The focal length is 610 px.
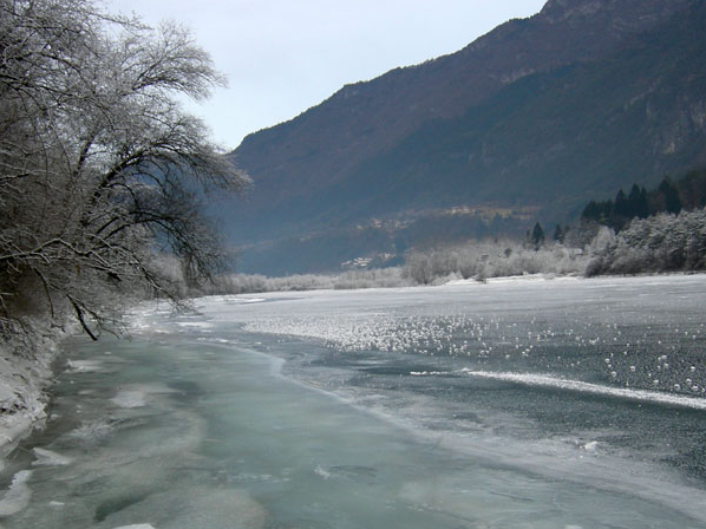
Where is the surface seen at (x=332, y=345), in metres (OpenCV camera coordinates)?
(-0.80, 3.09, 23.14)

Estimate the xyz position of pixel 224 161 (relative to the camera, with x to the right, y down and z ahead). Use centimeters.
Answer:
(-362, -290, 1734)

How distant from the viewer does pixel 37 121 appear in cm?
954

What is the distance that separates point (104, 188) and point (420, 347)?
1117 centimetres

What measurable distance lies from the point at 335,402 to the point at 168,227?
316 inches

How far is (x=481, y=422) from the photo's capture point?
985 centimetres

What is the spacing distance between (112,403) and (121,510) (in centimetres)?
647

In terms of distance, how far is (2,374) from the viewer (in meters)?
10.2

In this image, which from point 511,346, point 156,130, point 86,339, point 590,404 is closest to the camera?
point 590,404

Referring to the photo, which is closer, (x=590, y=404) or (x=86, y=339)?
(x=590, y=404)

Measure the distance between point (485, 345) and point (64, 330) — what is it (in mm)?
17478

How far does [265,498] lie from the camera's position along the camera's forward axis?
21.0 ft

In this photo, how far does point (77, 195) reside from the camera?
10.9m

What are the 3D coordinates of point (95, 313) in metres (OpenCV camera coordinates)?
(-5.43, 1.04, 12.72)

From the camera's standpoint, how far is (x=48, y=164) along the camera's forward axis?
9.84 metres

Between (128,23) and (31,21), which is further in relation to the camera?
(128,23)

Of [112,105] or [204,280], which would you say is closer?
[112,105]

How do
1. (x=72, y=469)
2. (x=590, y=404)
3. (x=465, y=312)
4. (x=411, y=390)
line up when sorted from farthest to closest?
1. (x=465, y=312)
2. (x=411, y=390)
3. (x=590, y=404)
4. (x=72, y=469)

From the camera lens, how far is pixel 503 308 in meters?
38.9

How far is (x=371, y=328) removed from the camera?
2930 cm

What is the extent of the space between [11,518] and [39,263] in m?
4.79

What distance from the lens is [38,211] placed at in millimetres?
9555

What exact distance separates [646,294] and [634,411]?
125 ft
